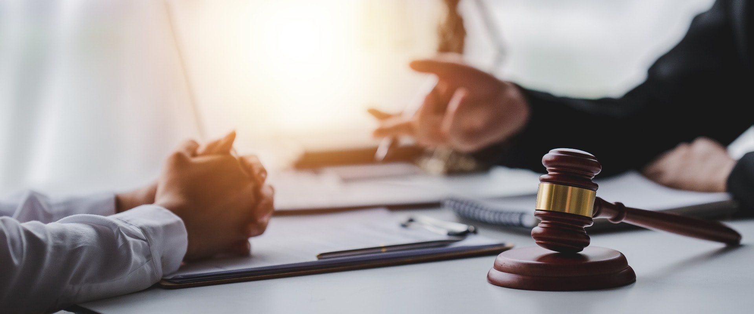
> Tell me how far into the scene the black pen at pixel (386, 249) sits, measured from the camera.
61.6 cm
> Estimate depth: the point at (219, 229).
62.6 cm
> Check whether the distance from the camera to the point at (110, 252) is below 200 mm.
no
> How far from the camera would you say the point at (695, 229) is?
59.9 cm
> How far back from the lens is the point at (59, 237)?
50.3 cm
